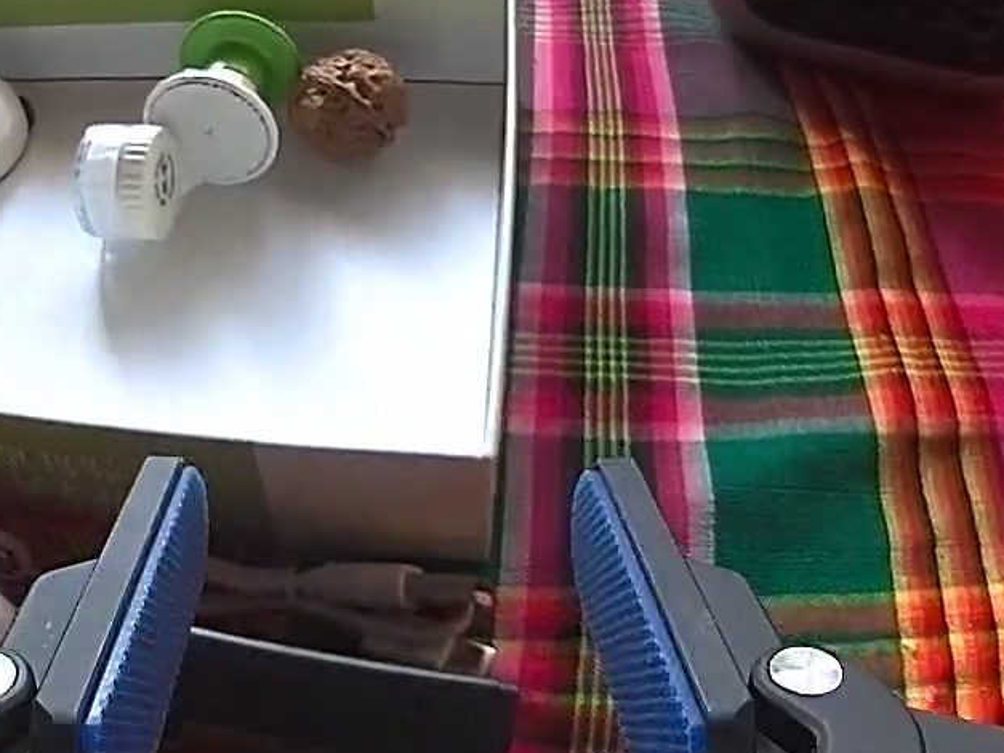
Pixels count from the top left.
Of the two objects, the shallow green-and-white box at <5, 428> and the green-and-white spool at <221, 92>, the one that is longer in reality is the shallow green-and-white box.
The position of the shallow green-and-white box at <5, 428>, relative to the green-and-white spool at <221, 92> in the camera's left/right, up/down and forward/back directions, is 0.027 metres to the left, 0.066 metres down and 0.069 metres back.
In the image, the shallow green-and-white box at <5, 428> is, relative to the black block at <333, 708>, on the left.
Toward the black block at <333, 708>, the walnut at <349, 108> must move in the image in this vertical direction: down.
